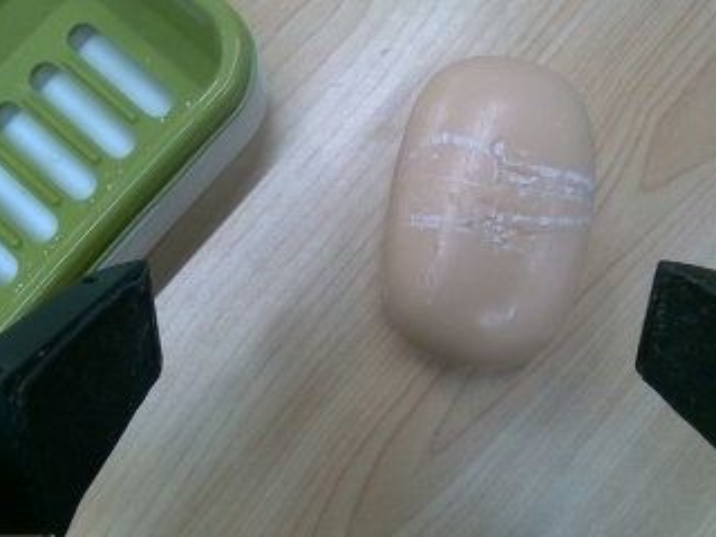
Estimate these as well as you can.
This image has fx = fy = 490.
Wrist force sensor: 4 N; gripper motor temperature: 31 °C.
Prompt: Need the camera-distance difference: the surface at 372,238 minus the surface at 515,253.
Response: Just about 0.026 m.

Prompt: From where this photo was taken, how far away is the surface at 618,439?
Response: 0.153 m from the camera.

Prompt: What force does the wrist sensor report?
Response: 4 N

Prompt: Could you estimate how far the soap dish near 41,135 is from the camera?
Response: Close to 0.151 m.

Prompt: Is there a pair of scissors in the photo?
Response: No, there are no scissors in view.

Prompt: The surface at 352,330 closer than the surface at 464,271?
Response: No.

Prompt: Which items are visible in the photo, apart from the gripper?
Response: A soap bar, a soap dish and a wooden surface.

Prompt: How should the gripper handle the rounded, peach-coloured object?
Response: It should close gently and evenly on the object's opposite sides, as its smooth surface may slip.

